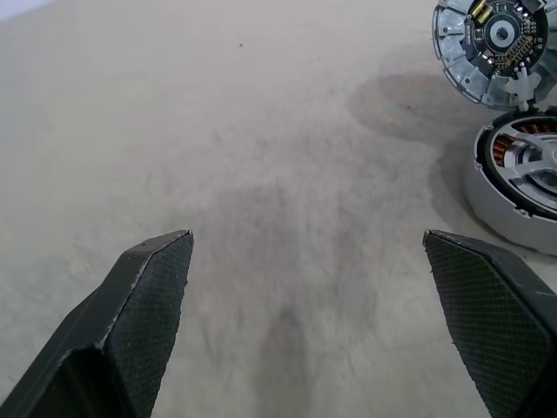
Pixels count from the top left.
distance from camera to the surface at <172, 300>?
I'd estimate 8.6 cm.
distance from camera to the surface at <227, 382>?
I'd estimate 15.5 cm.
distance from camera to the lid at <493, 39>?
I'd estimate 19.7 cm.
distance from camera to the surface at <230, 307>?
I'd estimate 17.7 cm.
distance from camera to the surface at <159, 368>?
I'd estimate 7.6 cm.
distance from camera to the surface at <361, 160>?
I'd estimate 22.5 cm.
